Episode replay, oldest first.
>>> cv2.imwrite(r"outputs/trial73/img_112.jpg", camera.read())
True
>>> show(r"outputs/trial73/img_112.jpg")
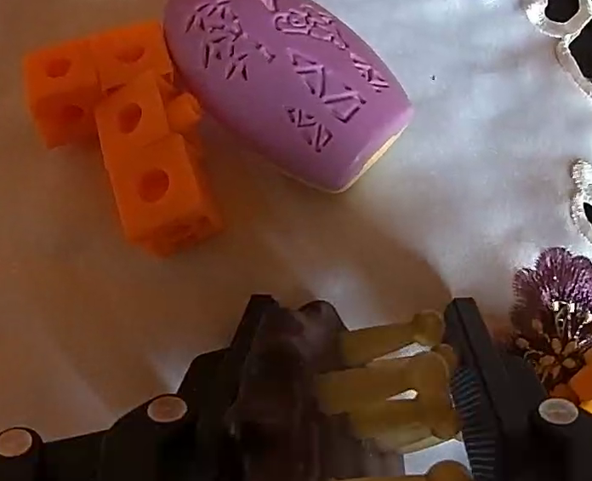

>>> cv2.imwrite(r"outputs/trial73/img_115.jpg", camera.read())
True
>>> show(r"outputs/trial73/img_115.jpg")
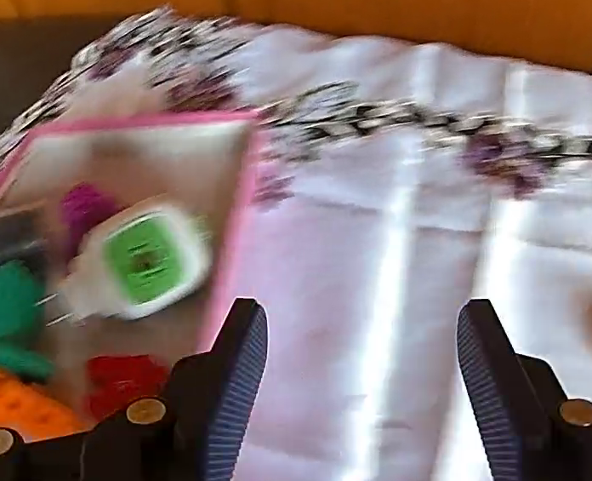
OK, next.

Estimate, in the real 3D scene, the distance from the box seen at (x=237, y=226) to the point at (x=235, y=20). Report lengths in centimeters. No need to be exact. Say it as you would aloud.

Thirty-one centimetres

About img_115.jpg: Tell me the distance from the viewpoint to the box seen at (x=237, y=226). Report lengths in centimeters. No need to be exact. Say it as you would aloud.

Twenty-seven centimetres

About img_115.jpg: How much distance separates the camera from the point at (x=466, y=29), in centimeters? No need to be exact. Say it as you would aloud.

Forty-two centimetres

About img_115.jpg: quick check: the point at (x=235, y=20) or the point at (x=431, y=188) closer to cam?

The point at (x=431, y=188)

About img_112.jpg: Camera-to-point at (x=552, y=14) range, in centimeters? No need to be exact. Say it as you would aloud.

Fifteen centimetres

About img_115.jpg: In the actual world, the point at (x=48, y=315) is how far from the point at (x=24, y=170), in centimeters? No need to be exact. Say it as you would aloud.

Thirteen centimetres

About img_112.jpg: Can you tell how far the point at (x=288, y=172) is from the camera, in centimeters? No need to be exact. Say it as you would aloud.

Thirteen centimetres

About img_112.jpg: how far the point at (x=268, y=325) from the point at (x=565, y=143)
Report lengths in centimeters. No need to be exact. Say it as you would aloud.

Ten centimetres

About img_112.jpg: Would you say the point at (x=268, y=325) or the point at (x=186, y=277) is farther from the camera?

The point at (x=186, y=277)

